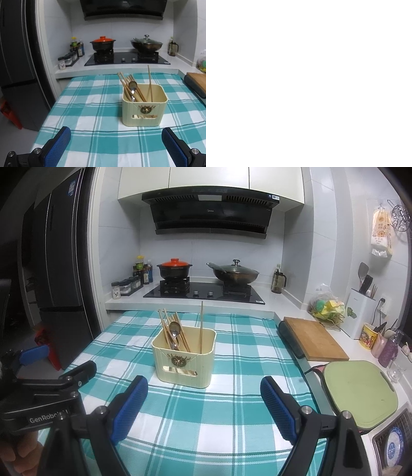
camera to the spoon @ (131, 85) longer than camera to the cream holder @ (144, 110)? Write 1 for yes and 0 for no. 1
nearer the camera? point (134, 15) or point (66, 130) point (66, 130)
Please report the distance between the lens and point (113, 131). 379 mm
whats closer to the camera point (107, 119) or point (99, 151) point (99, 151)
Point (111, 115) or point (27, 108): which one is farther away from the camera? point (27, 108)
